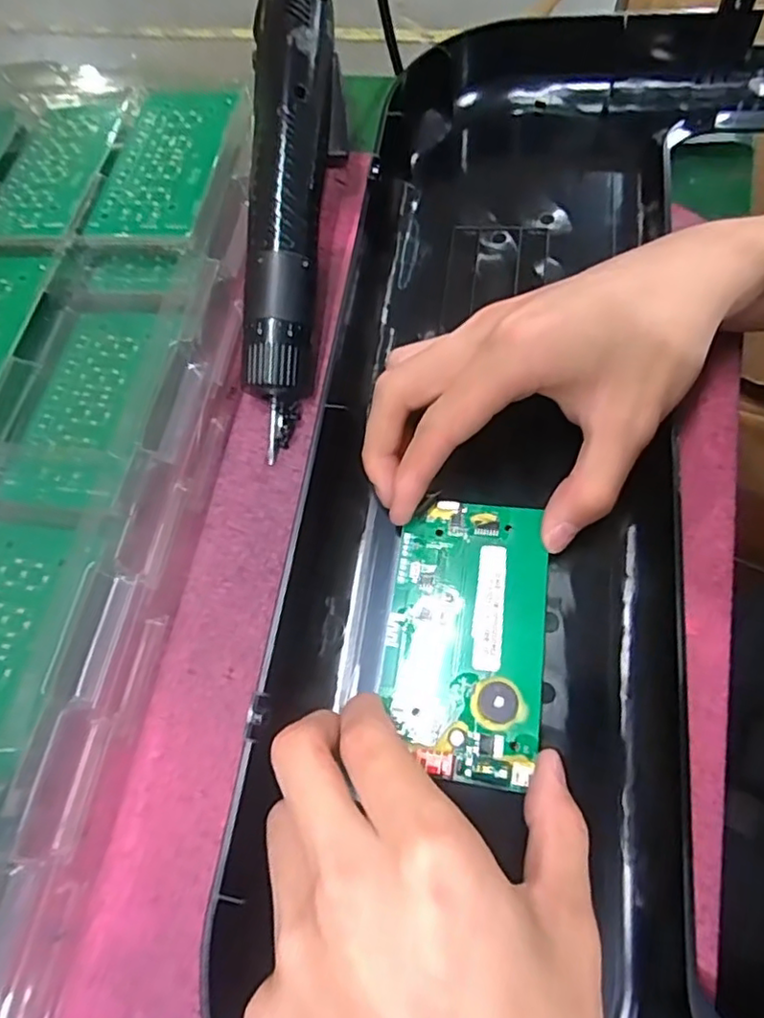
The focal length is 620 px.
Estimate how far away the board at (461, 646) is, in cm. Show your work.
Opposite edges: (480, 504), (456, 783)
True size ~ 10.8 cm
Size in the image = sqrt((480 - 456)**2 + (783 - 504)**2) = 280 px
Depth = focal length * true size / size in the image = 620 * 10.8 / 280 = 23.9 cm
